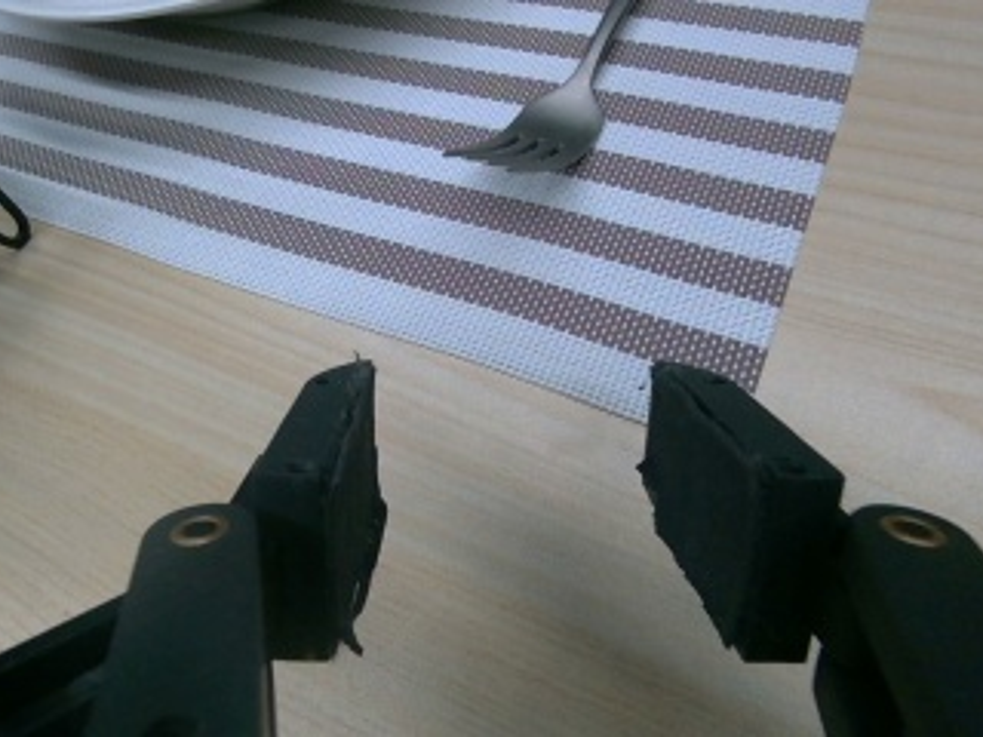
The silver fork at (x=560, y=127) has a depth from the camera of 7.1 inches.
